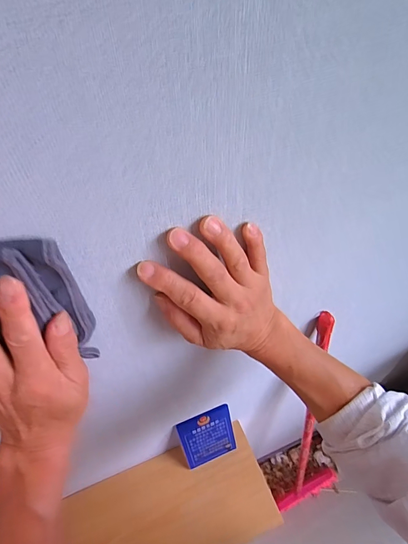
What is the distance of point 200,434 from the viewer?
2.193 feet

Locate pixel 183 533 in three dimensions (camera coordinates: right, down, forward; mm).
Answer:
(-38, 488, 683)

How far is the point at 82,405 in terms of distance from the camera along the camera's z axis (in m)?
0.332

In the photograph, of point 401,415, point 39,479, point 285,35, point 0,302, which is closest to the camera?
point 0,302

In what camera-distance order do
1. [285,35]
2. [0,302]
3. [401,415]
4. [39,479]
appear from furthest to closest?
[285,35]
[401,415]
[39,479]
[0,302]

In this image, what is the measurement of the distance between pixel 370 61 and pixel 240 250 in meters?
0.741

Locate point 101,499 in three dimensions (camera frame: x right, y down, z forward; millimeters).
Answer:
(-193, 430, 698)

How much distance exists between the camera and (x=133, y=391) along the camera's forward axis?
479mm

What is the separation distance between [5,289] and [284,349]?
265 mm

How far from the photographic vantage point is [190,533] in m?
0.681

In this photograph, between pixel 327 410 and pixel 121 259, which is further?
pixel 327 410

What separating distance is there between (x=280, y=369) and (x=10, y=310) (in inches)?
10.46

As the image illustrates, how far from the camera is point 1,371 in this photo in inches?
10.91

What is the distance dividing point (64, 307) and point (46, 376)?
0.054m

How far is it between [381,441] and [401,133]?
72.3cm

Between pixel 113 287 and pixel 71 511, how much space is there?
0.586m

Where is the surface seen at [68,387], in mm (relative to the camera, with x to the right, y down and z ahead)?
(-111, 95, 306)

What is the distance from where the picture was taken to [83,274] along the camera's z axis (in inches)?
11.17

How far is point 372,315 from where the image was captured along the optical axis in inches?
40.64

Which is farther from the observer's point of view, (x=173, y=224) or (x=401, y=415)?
(x=401, y=415)

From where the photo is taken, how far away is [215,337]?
13.43 inches

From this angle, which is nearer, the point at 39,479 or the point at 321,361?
the point at 39,479

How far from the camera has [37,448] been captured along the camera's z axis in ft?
1.052
